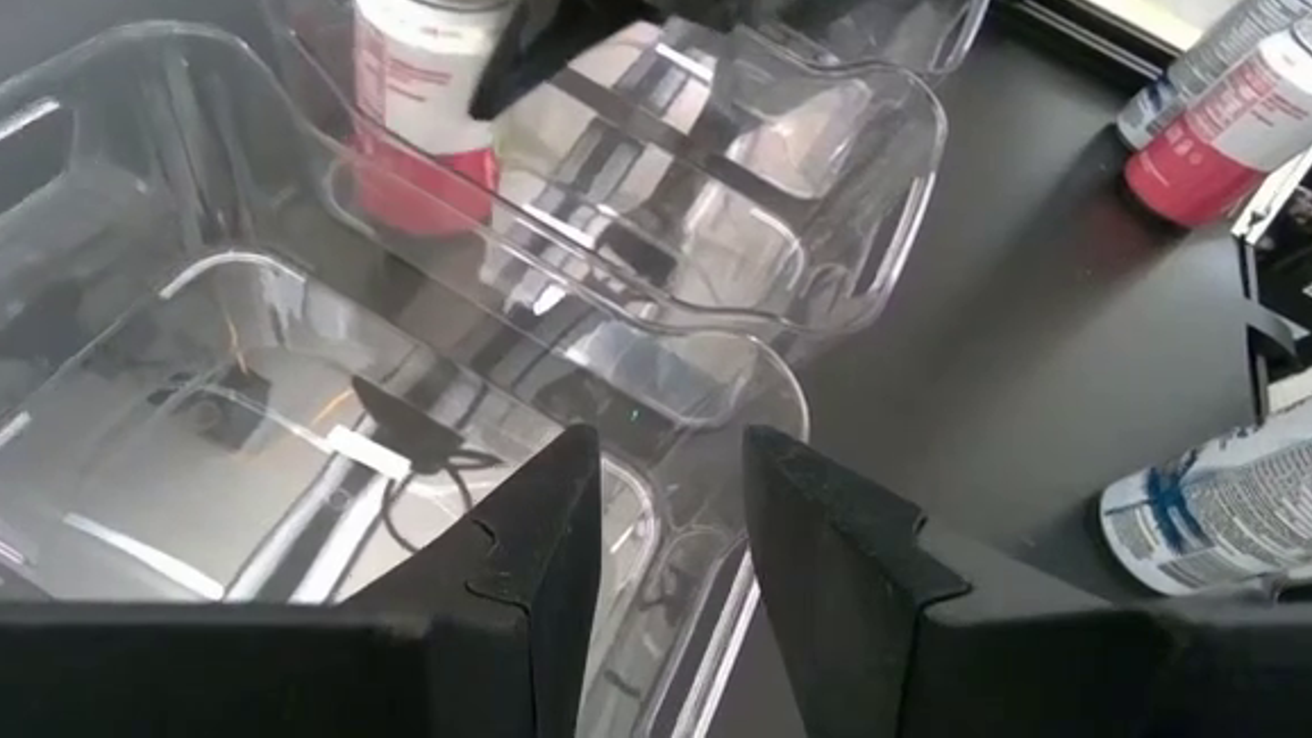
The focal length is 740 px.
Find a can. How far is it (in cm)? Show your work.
Pixel: (1256, 121)
Edge pixels: (1215, 86), (1283, 163)
Apparent span = √((1283 − 1215)² + (163 − 86)²) = 103 px
Actual span ≈ 6.2 cm
Depth = focal length × actual span ÷ apparent span = 740 × 6.2 ÷ 103 = 44.5 cm
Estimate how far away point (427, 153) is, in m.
0.295
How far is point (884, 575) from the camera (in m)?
0.064
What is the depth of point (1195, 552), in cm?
31.8
